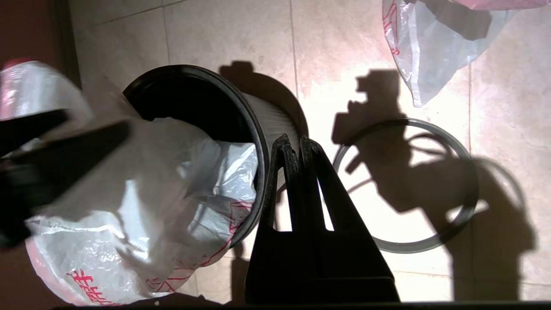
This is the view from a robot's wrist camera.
From the camera, the spot at pixel column 50, row 19 is more distant than the full trash bag at pixel column 430, row 47 by 287 millimeters.
